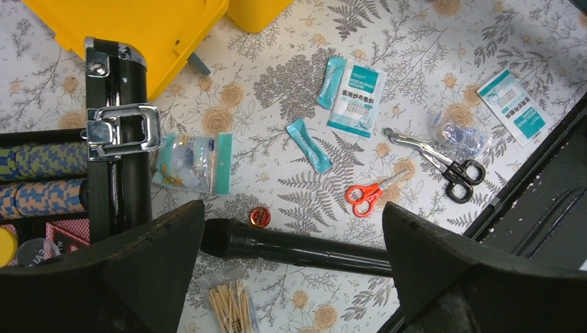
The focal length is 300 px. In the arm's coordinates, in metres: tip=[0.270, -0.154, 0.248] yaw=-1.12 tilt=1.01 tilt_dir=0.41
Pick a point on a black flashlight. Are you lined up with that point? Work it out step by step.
Black flashlight: at (297, 248)
Where the gripper would land if it went straight down: (283, 209)
Gap right in the image ≈ 0.016 m
Gap up in the image ≈ -0.045 m
Image right, in the arm's axes = (cos(yaw), sin(yaw)) = (cos(-1.12), sin(-1.12)) = (0.436, -0.900)
Image up, in the arm's axes = (-sin(yaw), cos(yaw)) = (0.900, 0.436)
Move = gap right * image right + gap up * image up = 0.016 * (0.436, -0.900) + (-0.045) * (0.900, 0.436) = (-0.034, -0.034) m
New position = tip + move = (0.270, -0.154) + (-0.034, -0.034) = (0.236, -0.188) m
Length of the move = sqrt((-0.034)^2 + (-0.034)^2) = 0.048 m
Lined up (within 0.02 m)? 0.048 >= 0.02, so no
